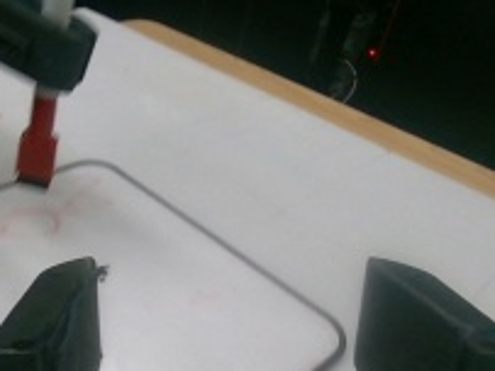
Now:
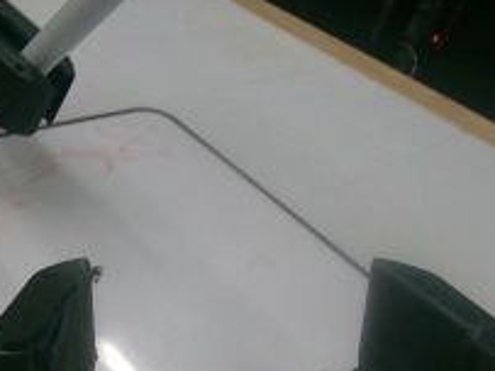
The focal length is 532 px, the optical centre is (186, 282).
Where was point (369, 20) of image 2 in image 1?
[307, 42]
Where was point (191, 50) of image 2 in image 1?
[129, 98]
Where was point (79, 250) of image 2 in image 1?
hidden
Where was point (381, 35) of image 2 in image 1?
[320, 54]
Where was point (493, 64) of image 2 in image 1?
[428, 73]
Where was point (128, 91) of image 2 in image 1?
[71, 145]
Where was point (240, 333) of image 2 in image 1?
[186, 366]
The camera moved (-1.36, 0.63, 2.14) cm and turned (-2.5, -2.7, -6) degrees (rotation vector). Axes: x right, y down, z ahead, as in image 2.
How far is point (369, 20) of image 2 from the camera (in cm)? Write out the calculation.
In image 1: (307, 42)
Lens distortion: small
Corrected for the turn = (307, 42) rotated by (2.5, 2.7, 6) degrees = (363, 26)
Parallax in x = 363 - 369 = -6 px, too small to triangulate
Estimated depth ~ 151.6 cm
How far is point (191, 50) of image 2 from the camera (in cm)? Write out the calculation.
In image 1: (129, 98)
Lens distortion: small
Corrected for the turn = (129, 98) rotated by (2.5, 2.7, 6) degrees = (174, 69)
Parallax in y = 69 - 50 = 19 px
Pixels from centre = 69 - 282 = -213 px
Depth = (focal length * move down - pixels from centre * move ahead) / parallax = (532 * 0.63 - (-213) * 2.14) / 19 = (335.16 - (-455.82)) / 19 = 790.98 / 19 = 41.6 cm
